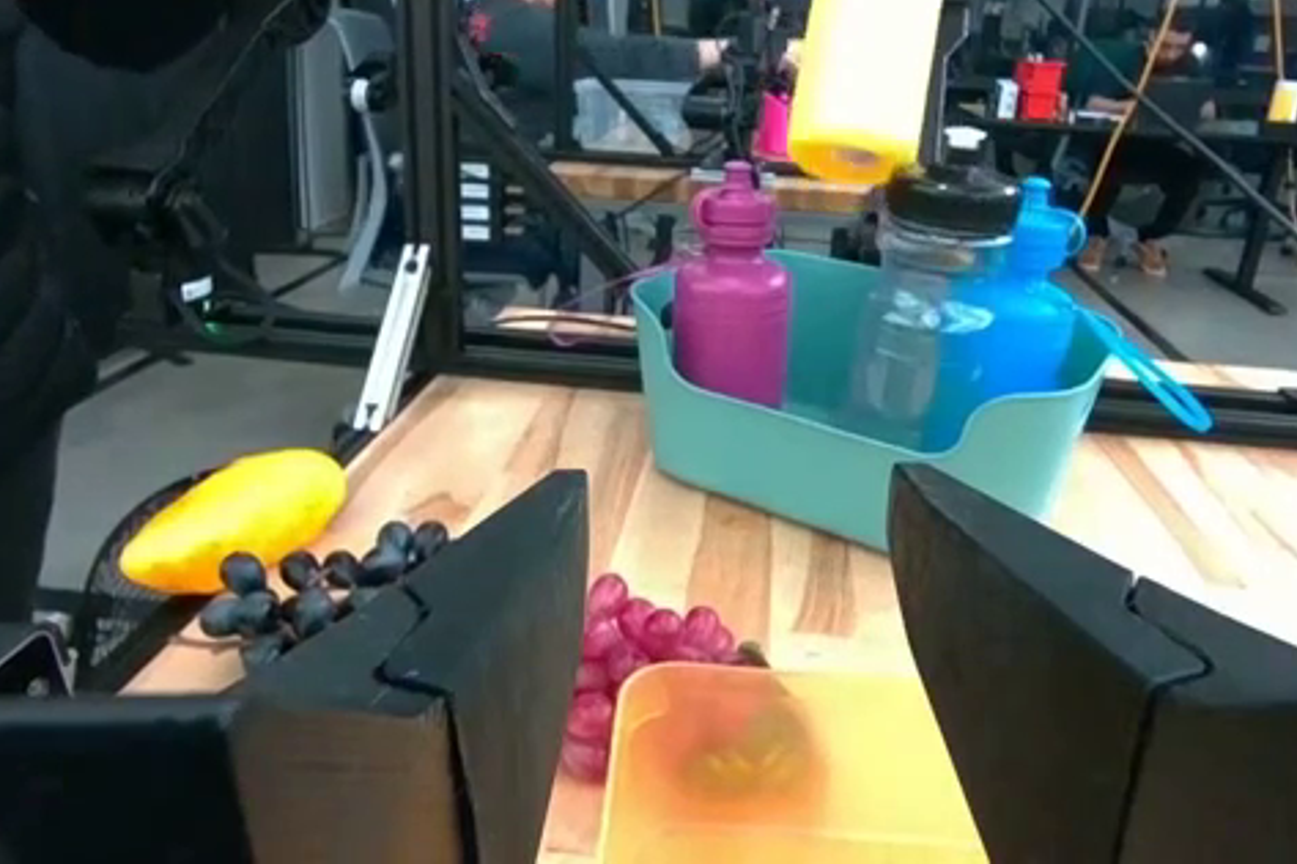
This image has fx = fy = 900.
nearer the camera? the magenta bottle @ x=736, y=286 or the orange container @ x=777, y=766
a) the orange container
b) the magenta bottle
a)
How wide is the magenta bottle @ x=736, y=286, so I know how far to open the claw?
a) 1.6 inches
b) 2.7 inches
b)
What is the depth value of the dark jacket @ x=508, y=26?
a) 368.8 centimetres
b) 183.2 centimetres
b)
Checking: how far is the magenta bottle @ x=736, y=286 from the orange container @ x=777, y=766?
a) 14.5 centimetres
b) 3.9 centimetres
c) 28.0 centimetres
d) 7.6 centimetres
c)
